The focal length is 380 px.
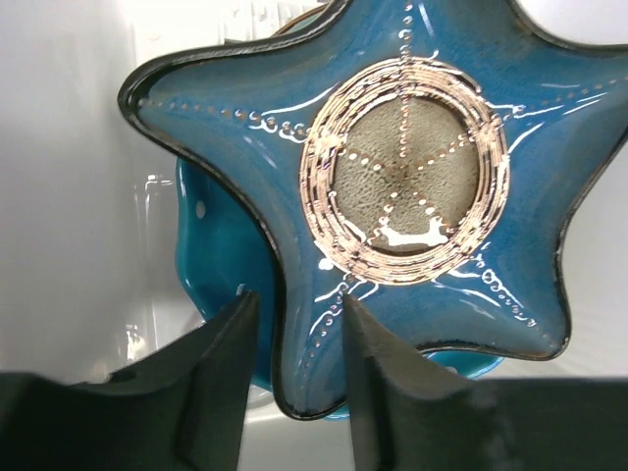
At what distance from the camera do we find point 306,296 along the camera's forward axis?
0.164 m

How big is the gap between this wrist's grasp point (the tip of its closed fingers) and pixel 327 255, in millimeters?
30

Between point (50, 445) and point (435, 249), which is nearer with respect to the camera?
point (50, 445)

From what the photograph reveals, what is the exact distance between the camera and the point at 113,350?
22.1cm

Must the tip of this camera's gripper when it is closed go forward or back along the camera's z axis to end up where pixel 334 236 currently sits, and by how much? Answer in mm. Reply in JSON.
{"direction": "forward", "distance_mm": 22}

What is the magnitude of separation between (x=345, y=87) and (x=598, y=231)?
0.172 m

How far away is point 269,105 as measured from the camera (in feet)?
0.465

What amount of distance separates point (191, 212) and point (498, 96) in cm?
14.4

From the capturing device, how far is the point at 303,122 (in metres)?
0.152

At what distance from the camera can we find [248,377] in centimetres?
12.3

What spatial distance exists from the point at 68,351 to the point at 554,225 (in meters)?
0.265

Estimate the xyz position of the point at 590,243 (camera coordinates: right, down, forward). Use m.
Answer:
(0.158, 0.003, 0.222)

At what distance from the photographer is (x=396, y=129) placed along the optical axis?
0.556 feet

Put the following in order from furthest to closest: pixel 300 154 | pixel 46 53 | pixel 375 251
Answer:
pixel 46 53 > pixel 375 251 > pixel 300 154

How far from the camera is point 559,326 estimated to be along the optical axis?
0.184 m

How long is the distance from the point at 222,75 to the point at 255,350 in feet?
0.316

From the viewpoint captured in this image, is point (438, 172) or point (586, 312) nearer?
point (438, 172)

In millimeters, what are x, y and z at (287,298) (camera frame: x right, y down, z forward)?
(-14, 24, 155)

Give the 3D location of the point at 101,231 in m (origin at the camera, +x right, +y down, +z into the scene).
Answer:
(-0.124, -0.004, 0.216)

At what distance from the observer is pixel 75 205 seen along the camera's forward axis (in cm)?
21.0

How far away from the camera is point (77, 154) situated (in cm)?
20.8

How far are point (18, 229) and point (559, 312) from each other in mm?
281

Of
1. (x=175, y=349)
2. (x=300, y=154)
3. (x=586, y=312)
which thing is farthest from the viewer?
(x=586, y=312)

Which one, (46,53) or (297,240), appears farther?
(46,53)

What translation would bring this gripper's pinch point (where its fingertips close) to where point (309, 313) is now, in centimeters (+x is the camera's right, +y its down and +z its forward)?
(0.4, 0.8, 1.6)

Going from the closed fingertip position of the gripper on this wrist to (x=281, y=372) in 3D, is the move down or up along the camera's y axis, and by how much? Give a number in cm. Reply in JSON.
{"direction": "down", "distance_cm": 3.0}

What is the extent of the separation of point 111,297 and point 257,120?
14.7cm
